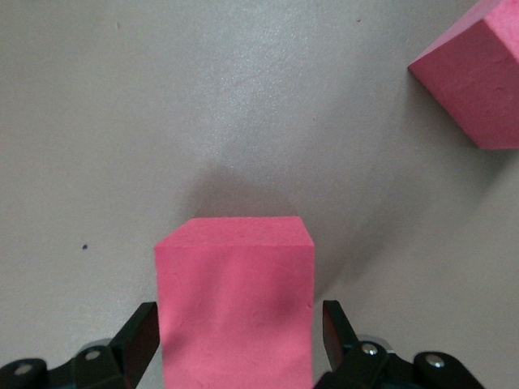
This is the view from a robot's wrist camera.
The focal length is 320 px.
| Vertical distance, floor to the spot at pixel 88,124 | 0.0 inches |
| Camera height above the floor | 6.7 inches |
